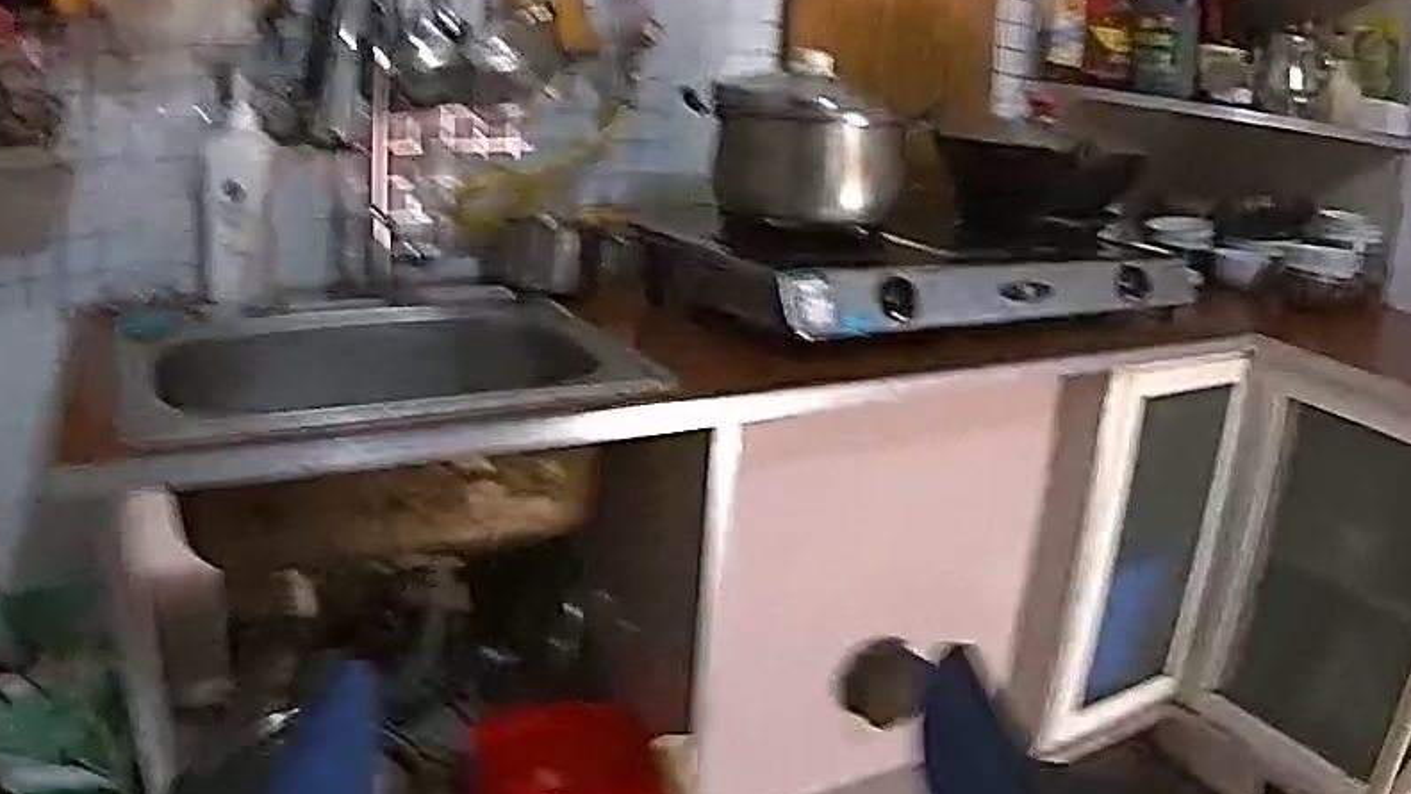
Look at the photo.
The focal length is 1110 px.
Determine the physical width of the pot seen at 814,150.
The width of the pot seen at 814,150 is 9.2 inches.
